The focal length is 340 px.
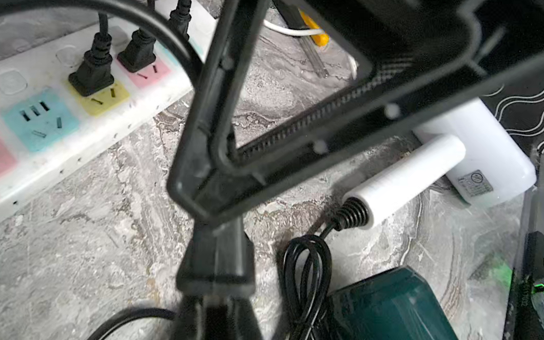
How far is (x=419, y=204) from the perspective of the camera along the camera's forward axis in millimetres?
404

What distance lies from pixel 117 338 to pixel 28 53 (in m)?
0.17

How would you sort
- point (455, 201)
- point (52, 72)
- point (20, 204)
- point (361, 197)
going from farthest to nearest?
point (455, 201)
point (361, 197)
point (52, 72)
point (20, 204)

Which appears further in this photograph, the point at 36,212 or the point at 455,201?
the point at 455,201

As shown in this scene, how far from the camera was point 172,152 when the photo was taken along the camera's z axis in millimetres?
264

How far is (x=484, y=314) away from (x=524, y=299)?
2.61 inches

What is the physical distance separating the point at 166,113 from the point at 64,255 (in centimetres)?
12.5

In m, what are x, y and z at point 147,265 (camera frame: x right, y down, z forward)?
(-0.081, 0.056, 0.222)

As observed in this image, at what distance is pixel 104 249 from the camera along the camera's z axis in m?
0.21

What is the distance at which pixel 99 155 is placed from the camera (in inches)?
8.84

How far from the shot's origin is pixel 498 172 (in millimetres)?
405

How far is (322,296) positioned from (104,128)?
178 mm

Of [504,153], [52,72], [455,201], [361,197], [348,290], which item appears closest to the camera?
[52,72]

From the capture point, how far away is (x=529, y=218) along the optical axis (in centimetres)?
51.1

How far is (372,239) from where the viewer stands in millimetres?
343

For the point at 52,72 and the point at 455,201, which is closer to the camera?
the point at 52,72

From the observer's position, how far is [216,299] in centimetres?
9.0

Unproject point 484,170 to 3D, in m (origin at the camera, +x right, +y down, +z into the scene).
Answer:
(0.219, -0.005, 0.409)

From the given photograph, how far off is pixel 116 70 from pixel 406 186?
0.897 feet

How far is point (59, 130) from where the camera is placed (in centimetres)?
19.2

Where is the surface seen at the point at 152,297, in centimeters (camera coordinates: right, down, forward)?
(-7.5, 7.2, 21.7)

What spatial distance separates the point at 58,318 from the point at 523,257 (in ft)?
1.59

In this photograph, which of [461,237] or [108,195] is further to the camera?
[461,237]
